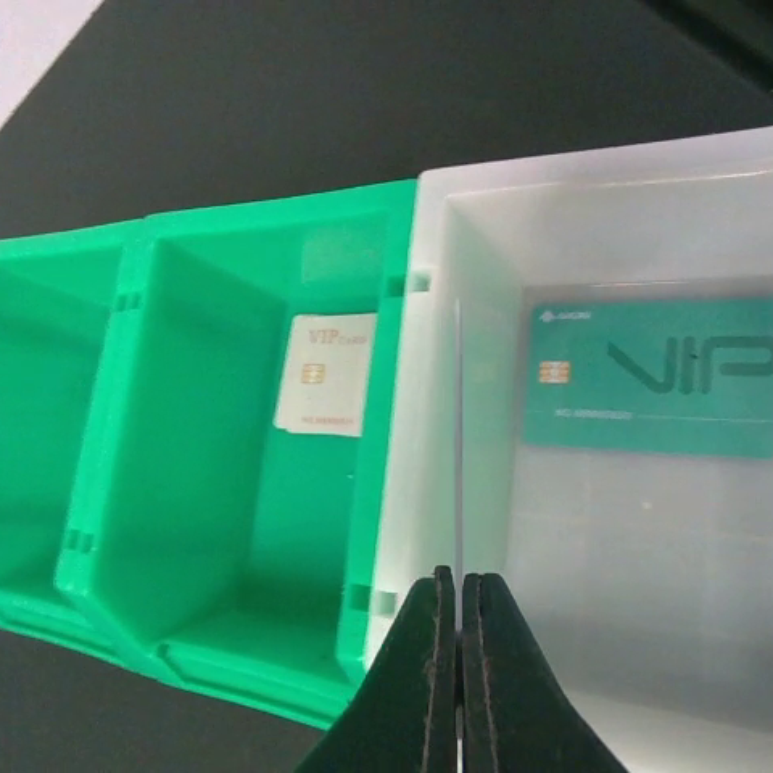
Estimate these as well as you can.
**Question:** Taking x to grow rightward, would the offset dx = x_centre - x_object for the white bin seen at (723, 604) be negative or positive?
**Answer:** Negative.

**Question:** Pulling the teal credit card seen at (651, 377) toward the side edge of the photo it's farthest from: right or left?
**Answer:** Left.

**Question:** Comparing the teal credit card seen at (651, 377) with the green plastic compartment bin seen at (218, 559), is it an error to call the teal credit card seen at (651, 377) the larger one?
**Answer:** Yes.

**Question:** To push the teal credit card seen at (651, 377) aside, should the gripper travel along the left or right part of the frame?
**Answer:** Right.

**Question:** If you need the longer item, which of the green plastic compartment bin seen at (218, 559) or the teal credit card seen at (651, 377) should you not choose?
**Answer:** The teal credit card.

